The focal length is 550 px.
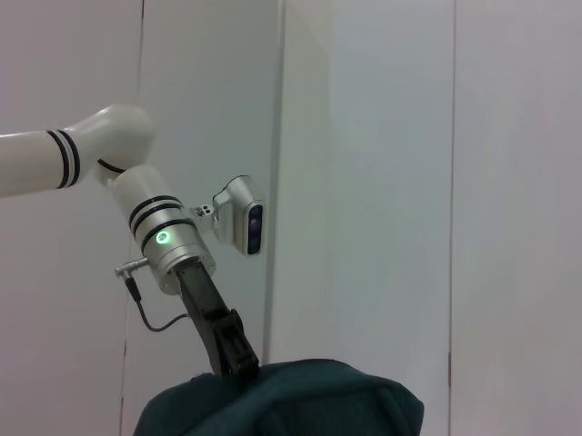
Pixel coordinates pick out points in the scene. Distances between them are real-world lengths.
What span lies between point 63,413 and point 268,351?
20.98 inches

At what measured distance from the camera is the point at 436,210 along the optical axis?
780 millimetres

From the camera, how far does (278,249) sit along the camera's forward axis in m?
1.445

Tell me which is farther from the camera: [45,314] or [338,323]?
[45,314]

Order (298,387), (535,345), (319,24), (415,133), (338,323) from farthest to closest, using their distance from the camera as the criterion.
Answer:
(319,24) > (338,323) > (415,133) > (535,345) > (298,387)

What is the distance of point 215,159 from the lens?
4.850ft

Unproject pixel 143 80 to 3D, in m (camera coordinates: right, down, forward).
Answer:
(-0.399, -0.363, 1.436)

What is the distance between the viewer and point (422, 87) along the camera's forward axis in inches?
32.38

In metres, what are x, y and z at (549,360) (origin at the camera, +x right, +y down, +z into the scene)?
(0.270, 0.150, 0.594)

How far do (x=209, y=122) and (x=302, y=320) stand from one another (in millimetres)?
591

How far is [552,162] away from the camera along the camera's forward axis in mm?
601

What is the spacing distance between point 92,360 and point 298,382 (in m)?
1.165

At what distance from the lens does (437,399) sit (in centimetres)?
76.2

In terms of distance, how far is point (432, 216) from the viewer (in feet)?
2.594

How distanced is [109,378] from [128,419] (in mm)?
117

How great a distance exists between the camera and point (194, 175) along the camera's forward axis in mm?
1470

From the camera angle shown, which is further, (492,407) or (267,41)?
(267,41)

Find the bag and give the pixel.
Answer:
(291, 405)
